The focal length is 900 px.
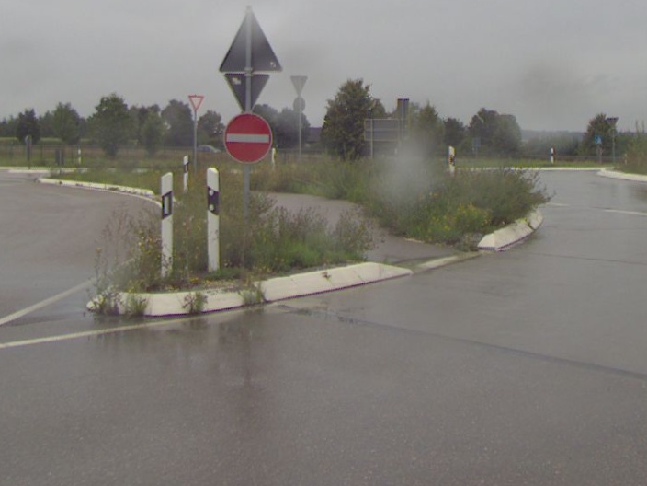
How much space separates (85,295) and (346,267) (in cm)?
302

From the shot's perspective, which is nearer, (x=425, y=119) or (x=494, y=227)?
(x=494, y=227)

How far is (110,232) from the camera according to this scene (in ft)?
28.0

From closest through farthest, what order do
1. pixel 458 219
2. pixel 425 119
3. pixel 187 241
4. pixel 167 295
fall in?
1. pixel 167 295
2. pixel 187 241
3. pixel 458 219
4. pixel 425 119

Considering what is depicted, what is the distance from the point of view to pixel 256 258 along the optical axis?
1077cm

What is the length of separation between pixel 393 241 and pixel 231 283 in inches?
183

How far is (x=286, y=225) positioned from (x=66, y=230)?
223 inches

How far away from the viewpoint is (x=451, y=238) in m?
13.5

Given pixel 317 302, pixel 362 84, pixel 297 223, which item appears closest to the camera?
pixel 317 302

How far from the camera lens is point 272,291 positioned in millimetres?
9412

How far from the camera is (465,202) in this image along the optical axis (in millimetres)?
14188

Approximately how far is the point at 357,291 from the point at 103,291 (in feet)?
10.3

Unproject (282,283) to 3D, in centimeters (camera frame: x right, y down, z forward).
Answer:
(-44, 39, 948)

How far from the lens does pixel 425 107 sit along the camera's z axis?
72.0 m

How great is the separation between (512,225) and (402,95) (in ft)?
93.8

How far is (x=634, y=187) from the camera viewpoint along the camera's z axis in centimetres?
3490

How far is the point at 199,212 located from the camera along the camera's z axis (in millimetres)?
10517

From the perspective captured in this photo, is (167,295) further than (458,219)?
No

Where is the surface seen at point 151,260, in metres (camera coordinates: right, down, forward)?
(-1.73, 0.17, 9.05)

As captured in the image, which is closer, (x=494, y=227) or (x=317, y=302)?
(x=317, y=302)

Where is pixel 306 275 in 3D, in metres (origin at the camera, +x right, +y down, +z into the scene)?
(-0.19, 0.33, 9.79)

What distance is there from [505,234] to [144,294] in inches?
277

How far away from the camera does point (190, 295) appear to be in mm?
8586
